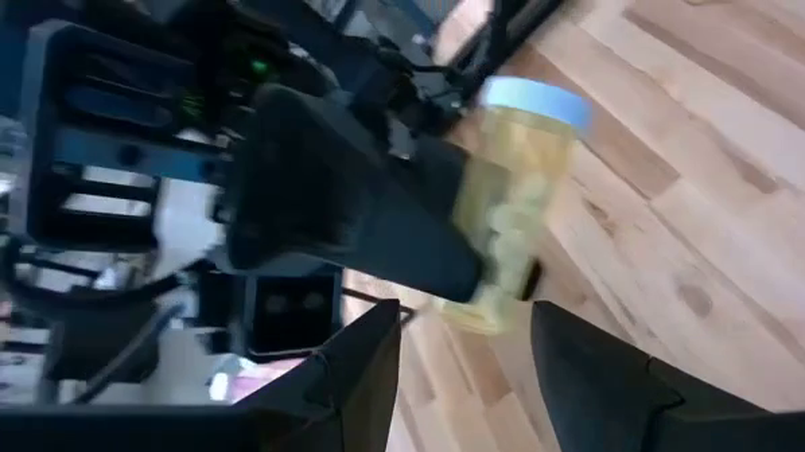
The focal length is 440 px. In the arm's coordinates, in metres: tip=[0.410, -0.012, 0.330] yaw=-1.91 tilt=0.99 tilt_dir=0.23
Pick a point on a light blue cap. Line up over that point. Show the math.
Light blue cap: at (535, 100)
Going straight down, the gripper lands at: (720, 405)
Error right in the picture ≈ 0.030 m, after correcting for the viewing angle (in raw pixels, the point is left of the landing spot)
Error up in the picture ≈ 0.044 m
Picture right, in the arm's axes = (cos(yaw), sin(yaw)) = (cos(-1.91), sin(-1.91)) = (-0.333, -0.943)
Picture up, in the arm's axes = (-sin(yaw), cos(yaw)) = (0.943, -0.333)
Move = error right × picture right + error up × picture up = 0.030 × (-0.333, -0.943) + 0.044 × (0.943, -0.333) = (0.032, -0.043) m
New position = tip + move = (0.410, -0.012) + (0.032, -0.043) = (0.442, -0.055) m
Length of the move = √(0.032² + (-0.043)²) = 0.054 m
Lined up before moving (within 0.02 m)? 0.054 ≥ 0.02, so no
